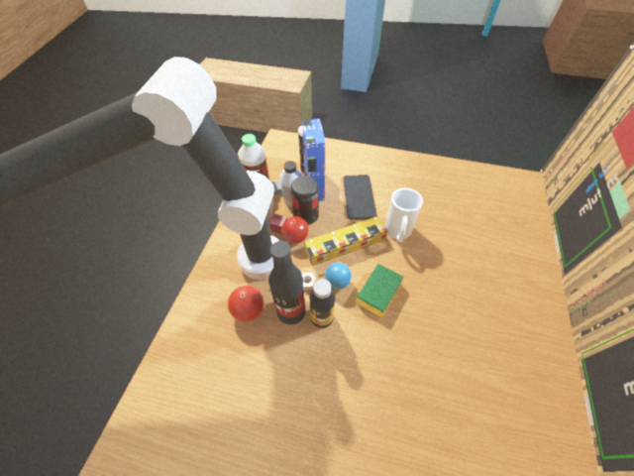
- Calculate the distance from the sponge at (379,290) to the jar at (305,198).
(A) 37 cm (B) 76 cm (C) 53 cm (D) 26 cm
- (D)
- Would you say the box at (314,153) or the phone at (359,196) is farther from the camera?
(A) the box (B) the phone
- (B)
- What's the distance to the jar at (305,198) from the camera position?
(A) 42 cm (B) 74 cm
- (B)
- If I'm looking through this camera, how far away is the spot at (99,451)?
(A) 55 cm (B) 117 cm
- (A)
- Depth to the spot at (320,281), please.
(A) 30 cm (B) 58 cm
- (B)
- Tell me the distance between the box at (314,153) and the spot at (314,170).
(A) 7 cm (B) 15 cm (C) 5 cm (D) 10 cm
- (C)
